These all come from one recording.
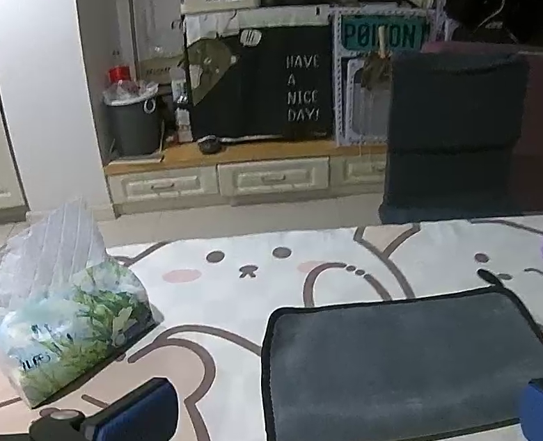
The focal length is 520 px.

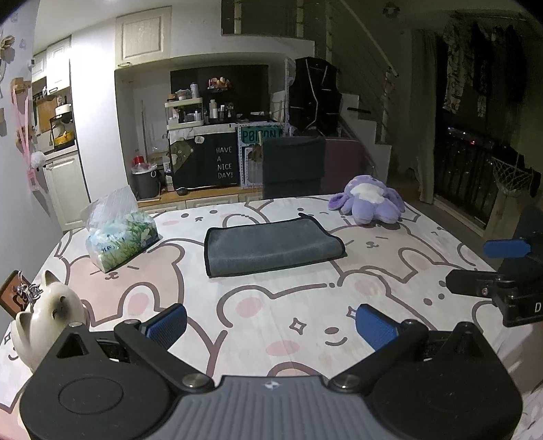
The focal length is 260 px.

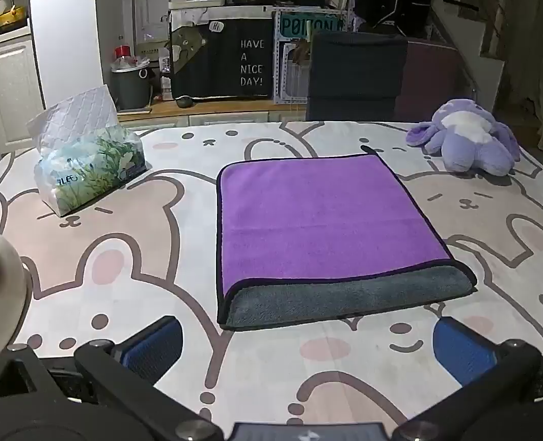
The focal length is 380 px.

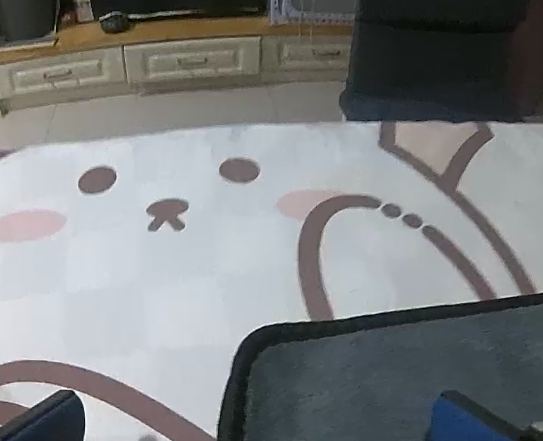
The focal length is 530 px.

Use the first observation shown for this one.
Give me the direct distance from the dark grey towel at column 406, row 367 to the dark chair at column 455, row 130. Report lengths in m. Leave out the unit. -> 0.95
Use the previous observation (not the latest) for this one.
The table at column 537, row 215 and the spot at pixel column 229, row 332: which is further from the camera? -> table at column 537, row 215
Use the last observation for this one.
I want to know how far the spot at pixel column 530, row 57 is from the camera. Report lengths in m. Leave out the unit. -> 1.71
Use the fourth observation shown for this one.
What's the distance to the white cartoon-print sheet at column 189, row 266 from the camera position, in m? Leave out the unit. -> 0.26
